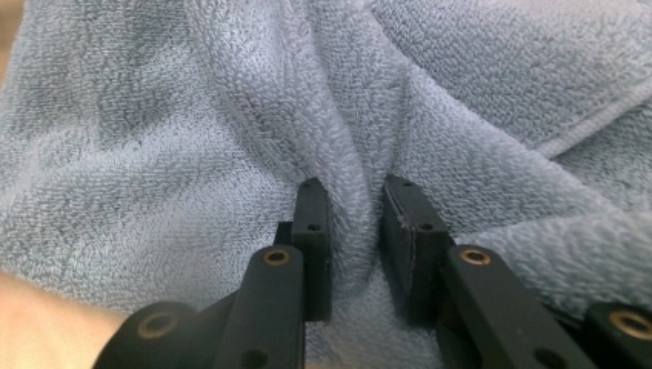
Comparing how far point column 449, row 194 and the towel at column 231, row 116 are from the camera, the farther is the towel at column 231, row 116.
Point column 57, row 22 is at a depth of 123 mm.
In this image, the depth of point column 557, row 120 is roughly 100 mm.
